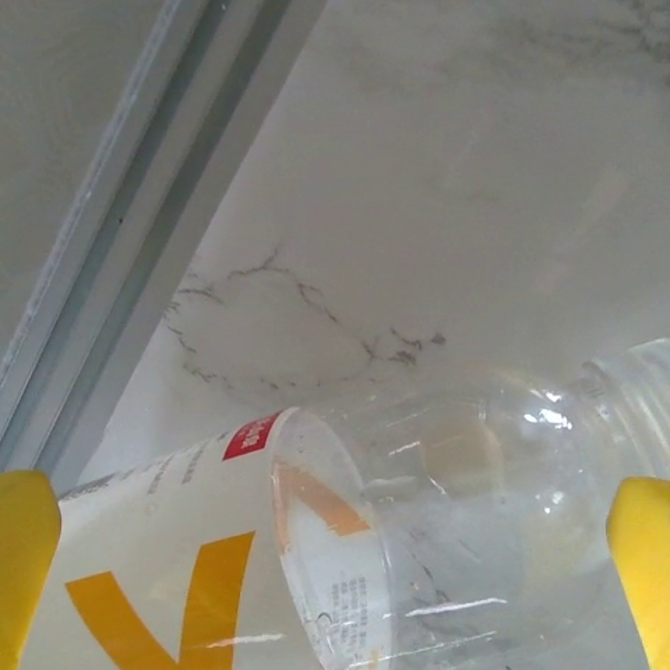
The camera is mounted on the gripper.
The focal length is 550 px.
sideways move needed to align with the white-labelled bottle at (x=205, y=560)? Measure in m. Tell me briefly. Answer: Looks like 0.025 m left.
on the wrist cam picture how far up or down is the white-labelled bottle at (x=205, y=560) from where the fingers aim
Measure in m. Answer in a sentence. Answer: Go 0.018 m down.
